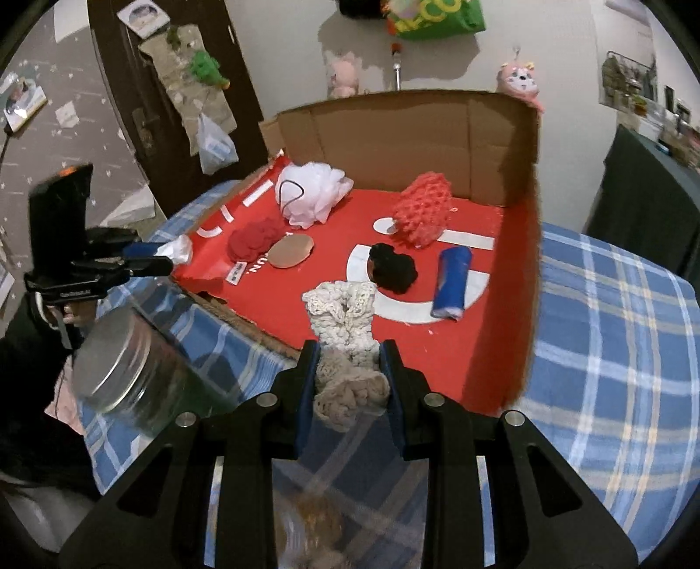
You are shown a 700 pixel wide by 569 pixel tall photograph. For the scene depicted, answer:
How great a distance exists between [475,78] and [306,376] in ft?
3.749

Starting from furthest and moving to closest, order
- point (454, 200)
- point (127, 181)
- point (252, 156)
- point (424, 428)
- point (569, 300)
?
1. point (252, 156)
2. point (127, 181)
3. point (454, 200)
4. point (569, 300)
5. point (424, 428)

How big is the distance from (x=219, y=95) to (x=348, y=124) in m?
1.306

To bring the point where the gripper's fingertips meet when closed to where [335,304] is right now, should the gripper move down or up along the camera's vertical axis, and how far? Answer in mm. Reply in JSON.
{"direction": "up", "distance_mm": 25}

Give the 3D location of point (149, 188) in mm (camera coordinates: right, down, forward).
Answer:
(-915, -417, 950)

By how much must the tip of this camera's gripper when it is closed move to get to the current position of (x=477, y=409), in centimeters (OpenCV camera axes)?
(7.8, 4.3, 0.8)

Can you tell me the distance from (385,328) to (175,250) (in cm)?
18.7

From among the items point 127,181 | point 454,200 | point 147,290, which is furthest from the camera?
point 127,181

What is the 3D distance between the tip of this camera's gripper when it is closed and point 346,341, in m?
0.016

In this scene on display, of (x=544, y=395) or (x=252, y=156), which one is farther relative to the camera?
(x=252, y=156)

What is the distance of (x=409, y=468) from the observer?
0.434 feet

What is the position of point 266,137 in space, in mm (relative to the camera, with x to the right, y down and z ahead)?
(-122, -213, 355)

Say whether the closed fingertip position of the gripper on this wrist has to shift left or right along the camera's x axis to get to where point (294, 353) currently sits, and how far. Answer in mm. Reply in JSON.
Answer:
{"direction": "left", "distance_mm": 35}

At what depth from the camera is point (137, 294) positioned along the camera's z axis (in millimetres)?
345

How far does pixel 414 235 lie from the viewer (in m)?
0.249

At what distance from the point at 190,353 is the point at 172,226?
40.8 cm

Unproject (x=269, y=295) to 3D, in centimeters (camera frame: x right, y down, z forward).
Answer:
(-7.9, 1.6, 26.5)

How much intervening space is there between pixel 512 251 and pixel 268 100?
1.643m

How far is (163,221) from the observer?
1.049 m

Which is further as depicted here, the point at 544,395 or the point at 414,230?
the point at 414,230

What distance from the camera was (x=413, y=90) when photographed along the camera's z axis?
0.237 meters

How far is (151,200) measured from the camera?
968mm

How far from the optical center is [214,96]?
1.060 m

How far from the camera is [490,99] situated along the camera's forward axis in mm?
200

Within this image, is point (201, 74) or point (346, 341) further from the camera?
point (201, 74)

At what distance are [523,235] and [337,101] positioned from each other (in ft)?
0.881

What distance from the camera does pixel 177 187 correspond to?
3.675 feet
